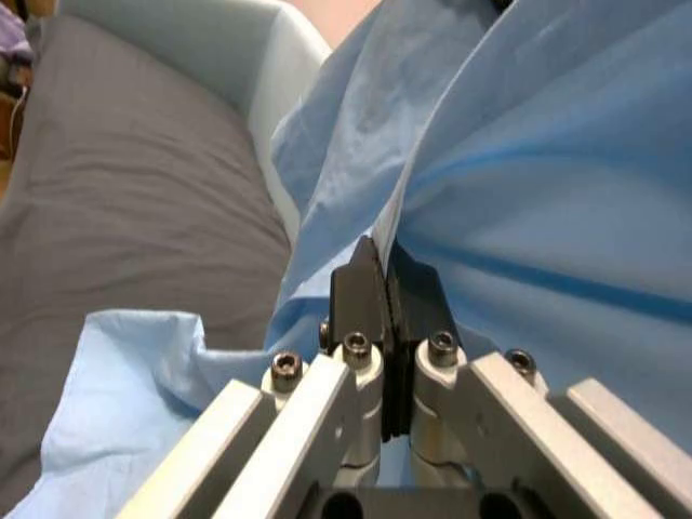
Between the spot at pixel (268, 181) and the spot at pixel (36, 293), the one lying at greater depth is the spot at pixel (268, 181).
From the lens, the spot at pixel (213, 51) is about 4 ft away.
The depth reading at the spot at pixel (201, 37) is 4 ft.
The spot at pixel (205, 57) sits 4 ft from the camera.
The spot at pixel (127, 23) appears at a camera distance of 4 ft.
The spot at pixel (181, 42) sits 4 ft from the camera.
